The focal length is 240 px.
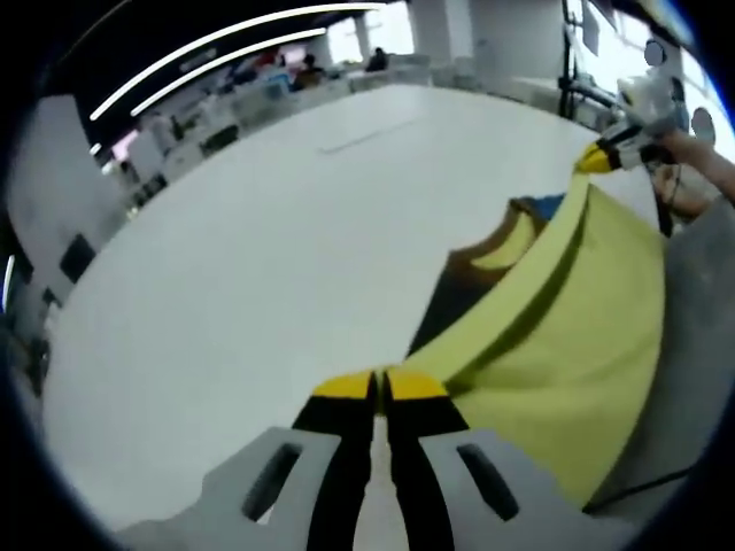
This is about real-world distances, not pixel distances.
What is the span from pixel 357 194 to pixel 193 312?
9.91 inches

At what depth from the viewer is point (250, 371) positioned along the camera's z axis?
16.8cm

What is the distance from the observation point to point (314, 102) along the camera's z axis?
1.844 metres

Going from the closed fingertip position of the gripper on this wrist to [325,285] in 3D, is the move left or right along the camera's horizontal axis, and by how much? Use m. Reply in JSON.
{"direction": "left", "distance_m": 0.043}

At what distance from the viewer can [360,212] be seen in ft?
0.920

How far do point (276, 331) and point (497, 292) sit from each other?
174 mm

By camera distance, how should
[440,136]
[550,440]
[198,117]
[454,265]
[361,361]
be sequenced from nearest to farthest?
[550,440]
[361,361]
[454,265]
[440,136]
[198,117]

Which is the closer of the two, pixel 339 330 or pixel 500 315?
pixel 500 315

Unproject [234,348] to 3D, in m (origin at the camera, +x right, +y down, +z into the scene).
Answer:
(-0.126, 0.071, 0.183)

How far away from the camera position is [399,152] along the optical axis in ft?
1.256

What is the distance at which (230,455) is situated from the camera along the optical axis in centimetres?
11.9

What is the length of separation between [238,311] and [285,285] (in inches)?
2.22

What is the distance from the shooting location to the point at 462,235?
23.2 cm

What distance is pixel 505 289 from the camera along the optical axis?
0.141m

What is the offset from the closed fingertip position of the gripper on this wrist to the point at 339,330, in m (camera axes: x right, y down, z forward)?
(-0.026, -0.003, 0.060)

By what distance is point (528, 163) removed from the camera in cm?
31.9

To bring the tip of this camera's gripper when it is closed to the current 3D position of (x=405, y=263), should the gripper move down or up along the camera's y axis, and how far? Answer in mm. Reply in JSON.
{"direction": "up", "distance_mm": 56}

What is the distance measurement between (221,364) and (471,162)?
1.347ft

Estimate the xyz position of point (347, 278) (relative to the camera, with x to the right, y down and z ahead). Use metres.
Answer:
(-0.026, 0.008, 0.218)

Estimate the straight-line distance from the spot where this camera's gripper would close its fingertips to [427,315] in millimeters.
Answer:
70

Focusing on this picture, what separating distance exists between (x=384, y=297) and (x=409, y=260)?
45 millimetres

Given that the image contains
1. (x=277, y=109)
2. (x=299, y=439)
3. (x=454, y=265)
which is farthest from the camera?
(x=277, y=109)

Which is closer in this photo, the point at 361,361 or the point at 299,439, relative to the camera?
the point at 299,439

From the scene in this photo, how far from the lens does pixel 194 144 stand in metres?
1.419

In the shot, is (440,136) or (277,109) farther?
(277,109)

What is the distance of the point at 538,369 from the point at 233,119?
201.4 cm

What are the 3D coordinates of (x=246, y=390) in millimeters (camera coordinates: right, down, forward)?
(-103, 97, 157)
